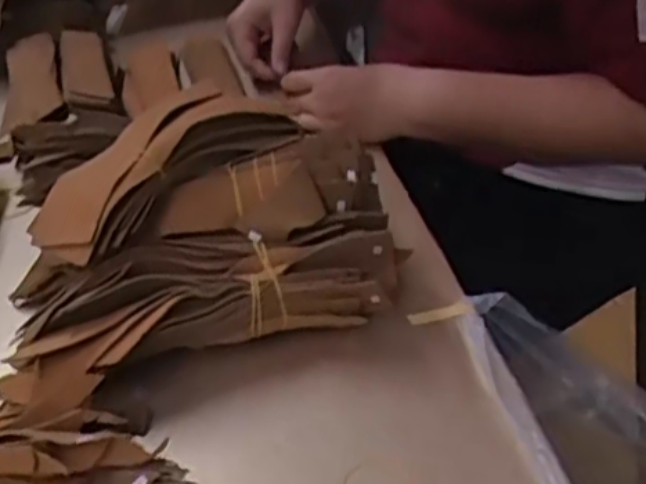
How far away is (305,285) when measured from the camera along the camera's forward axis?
52.7 centimetres

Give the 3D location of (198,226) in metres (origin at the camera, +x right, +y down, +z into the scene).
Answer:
(-0.084, -0.011, 0.561)

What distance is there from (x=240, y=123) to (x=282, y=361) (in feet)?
0.57

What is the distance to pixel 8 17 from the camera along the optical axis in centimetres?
96.5

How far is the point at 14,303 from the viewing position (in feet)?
2.00

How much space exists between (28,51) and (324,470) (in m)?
0.61

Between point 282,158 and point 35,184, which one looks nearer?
point 282,158

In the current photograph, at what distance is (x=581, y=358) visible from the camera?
0.68 metres

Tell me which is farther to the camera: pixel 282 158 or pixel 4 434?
pixel 282 158

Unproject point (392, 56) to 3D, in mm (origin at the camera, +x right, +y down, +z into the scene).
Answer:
(83, -223, 998)

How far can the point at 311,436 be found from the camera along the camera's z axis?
495 mm

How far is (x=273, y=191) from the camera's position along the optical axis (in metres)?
0.57

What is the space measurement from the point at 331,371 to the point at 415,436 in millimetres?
70

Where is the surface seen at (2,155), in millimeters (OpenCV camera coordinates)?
(-300, -81, 771)

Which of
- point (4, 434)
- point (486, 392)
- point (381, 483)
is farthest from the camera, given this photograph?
point (486, 392)

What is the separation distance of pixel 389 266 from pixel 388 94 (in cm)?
28.2

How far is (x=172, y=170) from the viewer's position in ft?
1.84

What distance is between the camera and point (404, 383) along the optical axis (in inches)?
20.29

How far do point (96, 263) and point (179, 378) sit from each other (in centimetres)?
9.1

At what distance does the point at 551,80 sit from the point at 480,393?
33.3 centimetres

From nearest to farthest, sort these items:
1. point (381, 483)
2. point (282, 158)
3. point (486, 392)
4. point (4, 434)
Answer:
1. point (4, 434)
2. point (381, 483)
3. point (486, 392)
4. point (282, 158)

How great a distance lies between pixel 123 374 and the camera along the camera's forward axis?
0.54 m

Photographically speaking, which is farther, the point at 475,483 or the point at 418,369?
the point at 418,369
